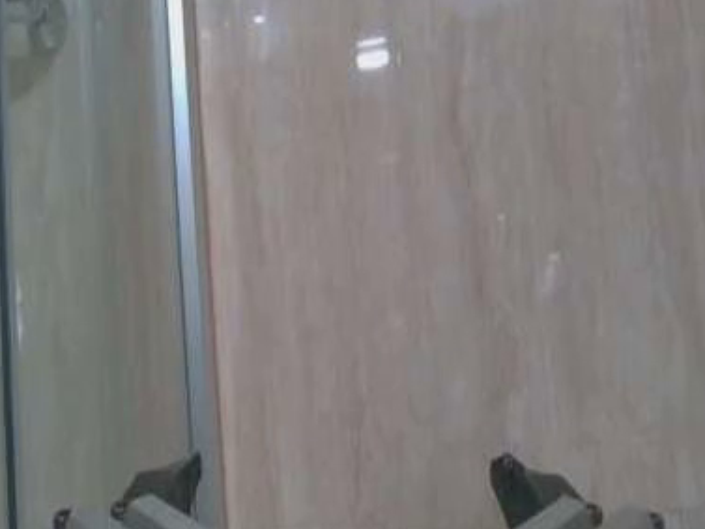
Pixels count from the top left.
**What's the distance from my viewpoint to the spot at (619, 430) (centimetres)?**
Somewhere near 77.8 centimetres.

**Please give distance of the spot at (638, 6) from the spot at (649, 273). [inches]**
Close to 10.0 inches.

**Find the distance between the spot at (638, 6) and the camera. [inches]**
It's roughly 31.3 inches from the lens.

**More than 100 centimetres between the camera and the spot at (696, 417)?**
no

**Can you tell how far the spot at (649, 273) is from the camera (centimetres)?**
Roughly 77.3 centimetres from the viewpoint.

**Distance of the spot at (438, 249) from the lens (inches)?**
The camera is 31.4 inches from the spot at (438, 249).

